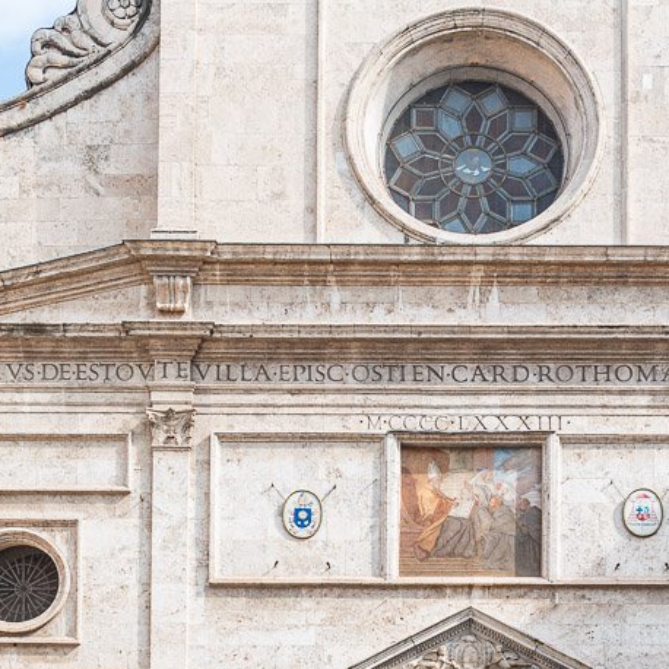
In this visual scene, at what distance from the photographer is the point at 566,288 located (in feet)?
83.9

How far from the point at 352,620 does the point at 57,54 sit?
25.8 ft

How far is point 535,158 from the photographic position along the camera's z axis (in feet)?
87.9

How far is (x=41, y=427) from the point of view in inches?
1014

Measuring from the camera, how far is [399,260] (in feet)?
83.6

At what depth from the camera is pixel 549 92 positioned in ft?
87.4

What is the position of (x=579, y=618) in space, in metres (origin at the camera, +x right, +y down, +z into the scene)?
(2.76, 3.21, 24.97)

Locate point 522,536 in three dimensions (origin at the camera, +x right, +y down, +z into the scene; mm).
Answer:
(2138, 2307, 25252)

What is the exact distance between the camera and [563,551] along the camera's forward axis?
25.1m

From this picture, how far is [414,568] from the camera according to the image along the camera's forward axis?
2530 centimetres

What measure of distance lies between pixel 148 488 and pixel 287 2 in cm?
601

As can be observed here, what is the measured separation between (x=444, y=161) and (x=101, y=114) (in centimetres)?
418

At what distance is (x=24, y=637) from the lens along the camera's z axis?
25.3 m

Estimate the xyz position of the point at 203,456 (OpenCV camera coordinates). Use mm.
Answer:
(-1496, 1398, 25586)

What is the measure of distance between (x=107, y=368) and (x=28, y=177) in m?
2.70

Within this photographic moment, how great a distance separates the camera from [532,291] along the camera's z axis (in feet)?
84.0

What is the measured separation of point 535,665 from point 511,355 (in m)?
3.54

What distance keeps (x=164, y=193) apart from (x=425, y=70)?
358 cm
